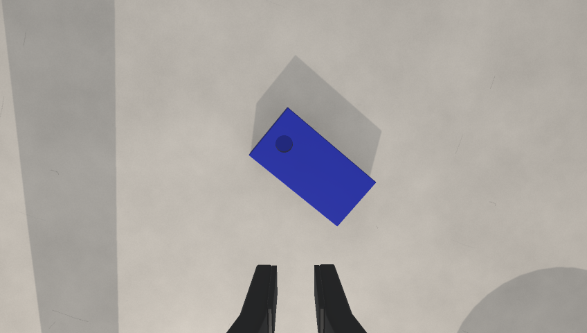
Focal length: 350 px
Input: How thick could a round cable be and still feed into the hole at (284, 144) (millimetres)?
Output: 12 mm
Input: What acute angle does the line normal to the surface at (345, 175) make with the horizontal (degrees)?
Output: 90°
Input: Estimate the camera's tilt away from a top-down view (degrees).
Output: 10°
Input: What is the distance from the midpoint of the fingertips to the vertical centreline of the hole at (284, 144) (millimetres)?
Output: 36 mm
